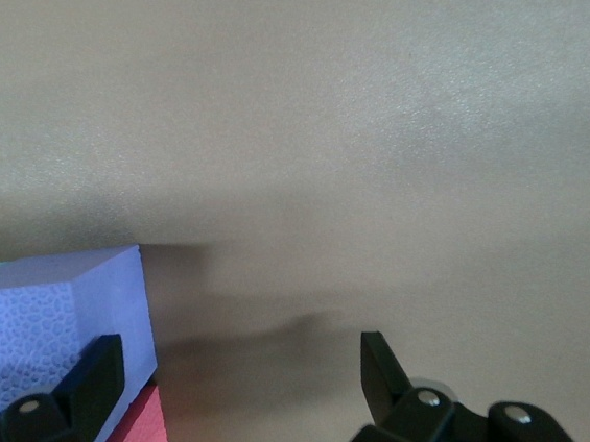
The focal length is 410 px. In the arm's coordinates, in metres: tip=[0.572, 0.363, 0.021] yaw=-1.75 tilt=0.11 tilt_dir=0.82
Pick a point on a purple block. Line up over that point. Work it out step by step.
Purple block: pixel (14, 324)
Spot straight below the gripper: (249, 320)
Gap right in the image ≈ -0.071 m
Gap up in the image ≈ 0.020 m
Image right, in the arm's axes = (cos(yaw), sin(yaw)) = (cos(-1.75), sin(-1.75)) = (-0.178, -0.984)
Image up, in the arm's axes = (-sin(yaw), cos(yaw)) = (0.984, -0.178)
Move = gap right · image right + gap up · image up = -0.071 · (-0.178, -0.984) + 0.020 · (0.984, -0.178) = (0.032, 0.066) m
New position = tip + move = (0.572, 0.363) + (0.032, 0.066) = (0.604, 0.429) m
Distance to move = √(0.032² + 0.066²) = 0.073 m
Lined up to begin with (within 0.02 m)? 0.073 ≥ 0.02, so no
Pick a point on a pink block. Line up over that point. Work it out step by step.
Pink block: pixel (142, 425)
Spot straight below the gripper: (249, 320)
Gap right in the image ≈ -0.045 m
Gap up in the image ≈ -0.039 m
Image right, in the arm's axes = (cos(yaw), sin(yaw)) = (cos(-1.75), sin(-1.75)) = (-0.178, -0.984)
Image up, in the arm's axes = (-sin(yaw), cos(yaw)) = (0.984, -0.178)
Move = gap right · image right + gap up · image up = -0.045 · (-0.178, -0.984) + (-0.039) · (0.984, -0.178) = (-0.030, 0.051) m
New position = tip + move = (0.572, 0.363) + (-0.030, 0.051) = (0.542, 0.414) m
Distance to move = √((-0.030)² + 0.051²) = 0.059 m
Lined up to begin with (within 0.02 m)? 0.059 ≥ 0.02, so no
